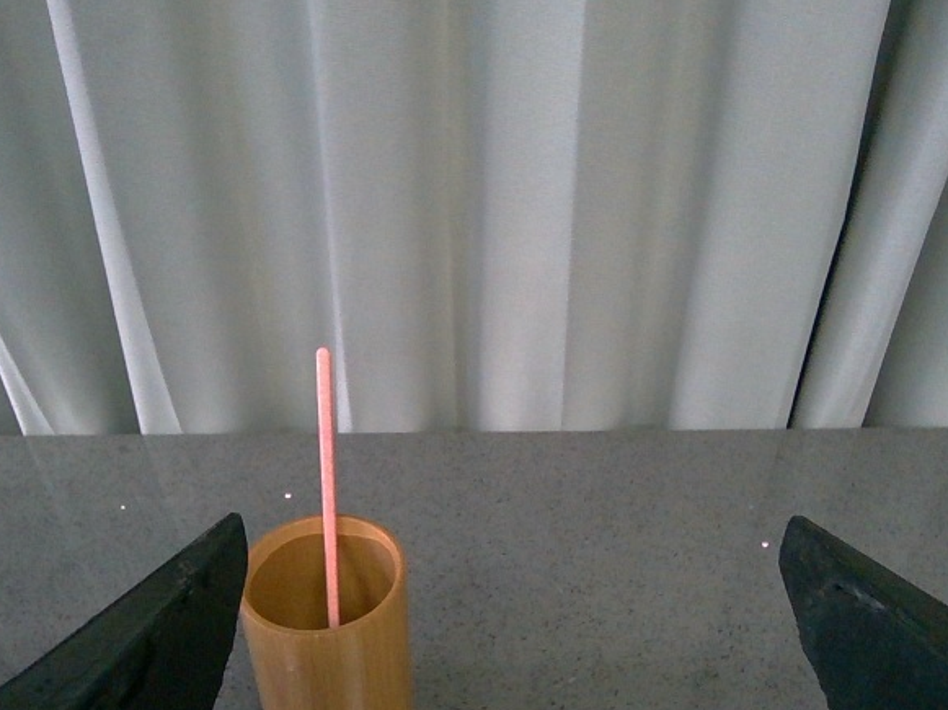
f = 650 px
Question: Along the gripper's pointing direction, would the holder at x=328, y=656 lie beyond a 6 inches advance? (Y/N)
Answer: N

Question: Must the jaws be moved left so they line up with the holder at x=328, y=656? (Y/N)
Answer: Y

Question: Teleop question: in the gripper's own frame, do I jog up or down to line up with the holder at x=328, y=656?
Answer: down

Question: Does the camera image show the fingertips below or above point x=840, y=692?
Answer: above

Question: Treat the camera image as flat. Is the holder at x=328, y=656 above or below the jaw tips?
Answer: below

